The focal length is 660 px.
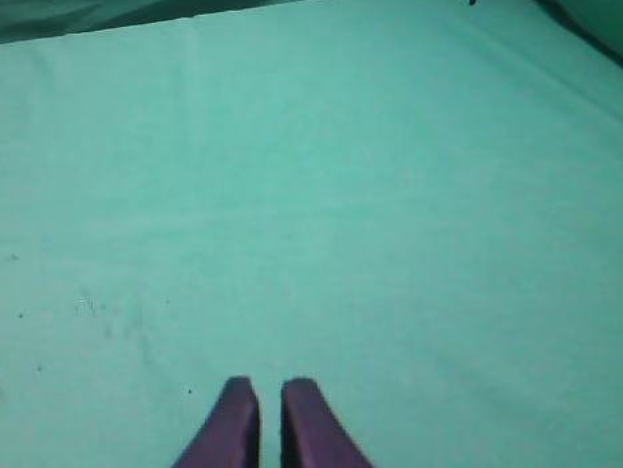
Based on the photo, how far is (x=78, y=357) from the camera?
320 mm

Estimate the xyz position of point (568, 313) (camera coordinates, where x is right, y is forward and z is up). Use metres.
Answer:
(0.120, 0.318, -0.037)

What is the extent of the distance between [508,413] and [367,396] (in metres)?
0.057

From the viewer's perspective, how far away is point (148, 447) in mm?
277

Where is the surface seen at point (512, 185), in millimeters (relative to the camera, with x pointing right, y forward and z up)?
(119, 401, 29)

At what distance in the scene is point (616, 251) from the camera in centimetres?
34.8

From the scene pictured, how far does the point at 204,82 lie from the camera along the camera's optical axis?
0.557 m

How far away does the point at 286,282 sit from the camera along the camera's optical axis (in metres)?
0.351

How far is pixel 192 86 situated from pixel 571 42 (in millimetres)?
309

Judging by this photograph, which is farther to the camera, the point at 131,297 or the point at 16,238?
the point at 16,238

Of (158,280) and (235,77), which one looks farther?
(235,77)

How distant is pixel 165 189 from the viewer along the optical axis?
1.419 ft

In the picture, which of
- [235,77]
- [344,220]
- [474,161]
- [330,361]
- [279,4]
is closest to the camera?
[330,361]

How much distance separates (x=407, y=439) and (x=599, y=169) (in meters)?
0.224

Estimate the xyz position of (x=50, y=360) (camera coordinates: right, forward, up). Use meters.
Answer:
(-0.130, 0.320, -0.062)

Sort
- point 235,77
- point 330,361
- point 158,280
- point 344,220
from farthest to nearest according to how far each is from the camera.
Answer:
point 235,77 → point 344,220 → point 158,280 → point 330,361

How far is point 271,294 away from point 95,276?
10.4 centimetres

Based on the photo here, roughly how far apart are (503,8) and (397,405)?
45.1 centimetres

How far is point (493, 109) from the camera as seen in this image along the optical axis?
0.474m

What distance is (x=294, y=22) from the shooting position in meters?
0.643

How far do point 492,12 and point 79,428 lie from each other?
0.507 meters

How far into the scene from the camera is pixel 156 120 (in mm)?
510
